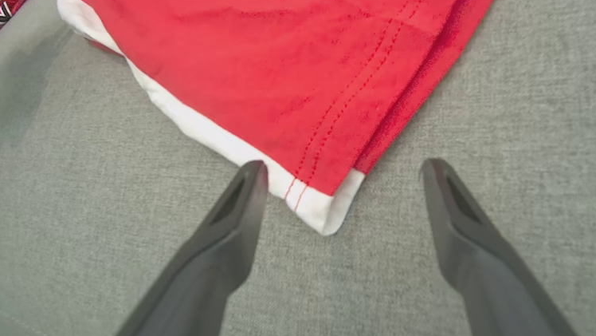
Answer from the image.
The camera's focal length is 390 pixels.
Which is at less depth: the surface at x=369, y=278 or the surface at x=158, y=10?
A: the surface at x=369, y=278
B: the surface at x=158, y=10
A: the surface at x=369, y=278
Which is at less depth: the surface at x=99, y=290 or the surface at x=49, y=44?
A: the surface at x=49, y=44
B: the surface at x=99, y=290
B: the surface at x=99, y=290
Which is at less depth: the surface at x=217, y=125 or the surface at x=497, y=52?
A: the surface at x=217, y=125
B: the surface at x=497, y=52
B: the surface at x=497, y=52
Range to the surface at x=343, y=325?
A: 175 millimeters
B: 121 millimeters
B: 121 millimeters
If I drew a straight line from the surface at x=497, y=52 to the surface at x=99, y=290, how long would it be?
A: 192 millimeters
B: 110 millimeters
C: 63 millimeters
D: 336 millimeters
A: 192 millimeters
